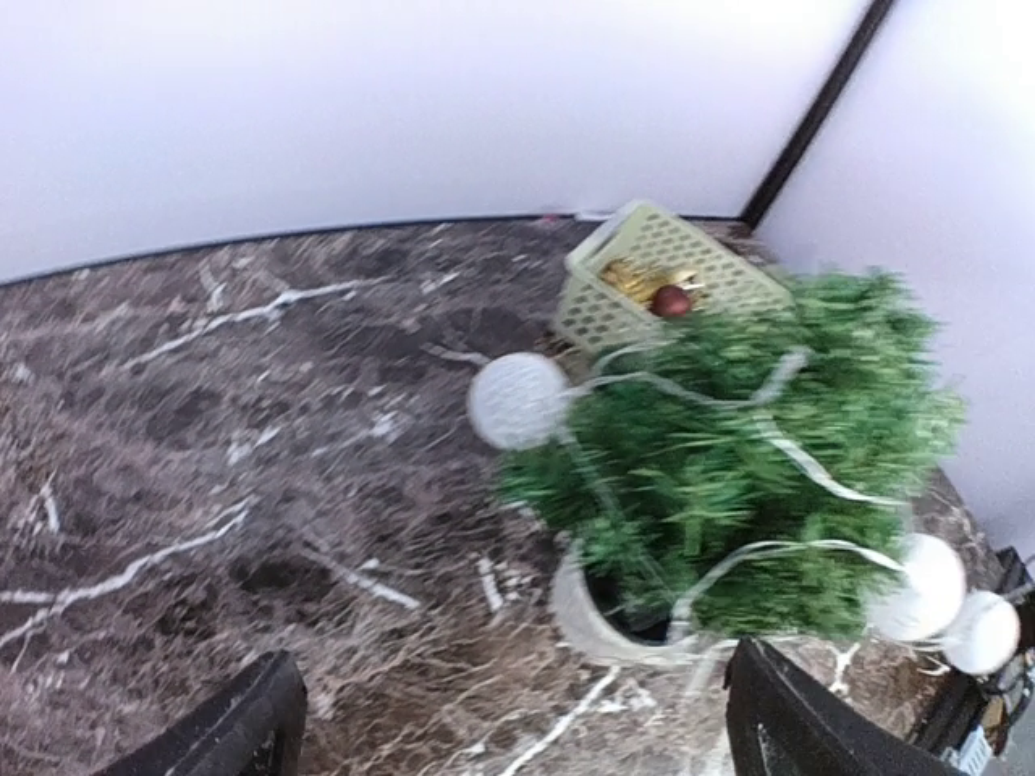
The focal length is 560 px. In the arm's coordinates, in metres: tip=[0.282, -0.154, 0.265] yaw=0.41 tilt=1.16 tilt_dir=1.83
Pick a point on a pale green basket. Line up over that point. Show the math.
Pale green basket: pixel (599, 319)
Spot straight below the gripper: (385, 751)
Error right in the image ~ 0.149 m
Error up in the image ~ 0.353 m
Image right, in the arm's axes = (cos(yaw), sin(yaw)) = (cos(0.41), sin(0.41)) = (0.917, 0.399)
Image up, in the arm's axes = (-sin(yaw), cos(yaw)) = (-0.399, 0.917)
Move = error right * image right + error up * image up = 0.149 * (0.917, 0.399) + 0.353 * (-0.399, 0.917) = (-0.004, 0.383) m
Target = tip + move = (0.282, -0.154) + (-0.004, 0.383) = (0.278, 0.229) m
Distance to move = sqrt((-0.004)**2 + 0.383**2) = 0.383 m
Lined up already (within 0.02 m)? 0.383 >= 0.02, so no
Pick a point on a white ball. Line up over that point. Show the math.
White ball: pixel (519, 396)
Spot straight below the gripper: (385, 751)
Error right in the image ~ 0.037 m
Error up in the image ~ 0.157 m
Image right, in the arm's axes = (cos(yaw), sin(yaw)) = (cos(0.41), sin(0.41)) = (0.917, 0.399)
Image up, in the arm's axes = (-sin(yaw), cos(yaw)) = (-0.399, 0.917)
Move = error right * image right + error up * image up = 0.037 * (0.917, 0.399) + 0.157 * (-0.399, 0.917) = (-0.029, 0.159) m
Target = tip + move = (0.282, -0.154) + (-0.029, 0.159) = (0.253, 0.005) m
Distance to move = sqrt((-0.029)**2 + 0.159**2) = 0.162 m
Lined up already (within 0.02 m)? 0.162 >= 0.02, so no
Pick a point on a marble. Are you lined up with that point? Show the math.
Marble: pixel (246, 469)
Spot straight below the gripper: (385, 751)
Error right in the image ~ -0.117 m
Error up in the image ~ 0.177 m
Image right, in the arm's axes = (cos(yaw), sin(yaw)) = (cos(0.41), sin(0.41)) = (0.917, 0.399)
Image up, in the arm's axes = (-sin(yaw), cos(yaw)) = (-0.399, 0.917)
Move = error right * image right + error up * image up = -0.117 * (0.917, 0.399) + 0.177 * (-0.399, 0.917) = (-0.178, 0.116) m
Target = tip + move = (0.282, -0.154) + (-0.178, 0.116) = (0.104, -0.038) m
Distance to move = sqrt((-0.178)**2 + 0.116**2) = 0.212 m
Lined up (within 0.02 m)? 0.212 >= 0.02, so no
